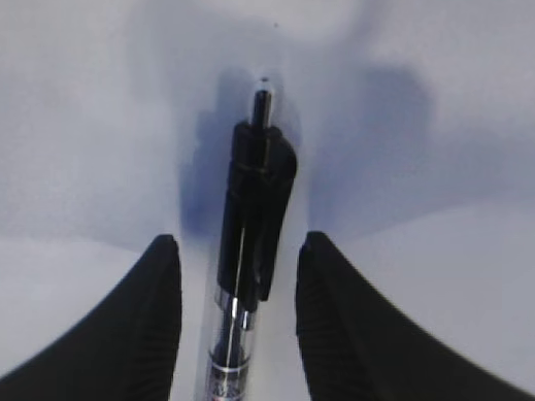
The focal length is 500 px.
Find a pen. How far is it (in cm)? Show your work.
Location: (264, 162)
Endpoints: (221, 242), (276, 248)
Apparent size = √((276 − 221)² + (248 − 242)²) = 55 px
Physical size ≈ 1.4 cm
Depth = focal length × physical size / apparent size = 500 × 1.4 / 55 = 12.7 cm
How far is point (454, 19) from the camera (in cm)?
11.2
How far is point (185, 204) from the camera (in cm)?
13.1
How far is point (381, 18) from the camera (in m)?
0.11
